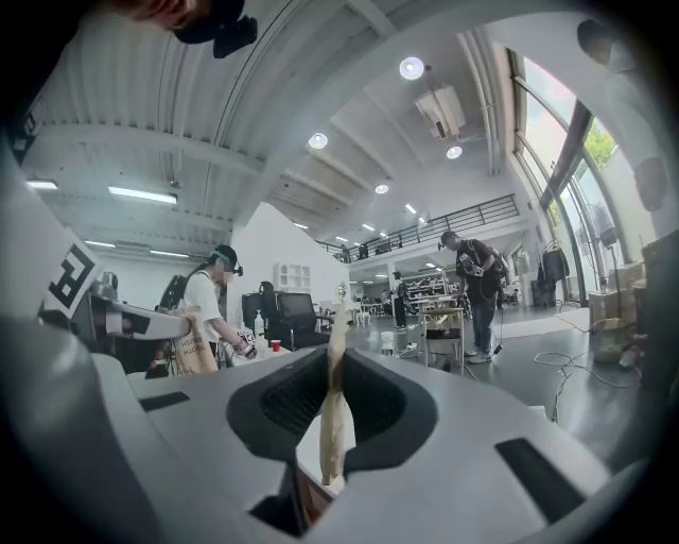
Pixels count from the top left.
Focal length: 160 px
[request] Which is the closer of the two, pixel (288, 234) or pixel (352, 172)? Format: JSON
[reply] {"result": "pixel (288, 234)"}
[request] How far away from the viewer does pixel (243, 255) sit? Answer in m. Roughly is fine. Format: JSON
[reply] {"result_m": 3.1}
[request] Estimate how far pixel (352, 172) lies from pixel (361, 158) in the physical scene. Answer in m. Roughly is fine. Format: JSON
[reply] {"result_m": 0.8}
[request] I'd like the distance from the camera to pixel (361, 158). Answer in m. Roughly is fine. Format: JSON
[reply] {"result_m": 5.5}
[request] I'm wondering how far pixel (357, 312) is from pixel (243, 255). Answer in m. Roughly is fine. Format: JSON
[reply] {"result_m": 3.9}
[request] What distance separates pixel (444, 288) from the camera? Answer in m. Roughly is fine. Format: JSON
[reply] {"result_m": 5.1}
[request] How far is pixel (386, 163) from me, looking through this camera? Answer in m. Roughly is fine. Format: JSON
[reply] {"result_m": 5.5}
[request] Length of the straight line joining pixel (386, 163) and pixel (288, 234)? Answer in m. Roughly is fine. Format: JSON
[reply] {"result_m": 4.7}
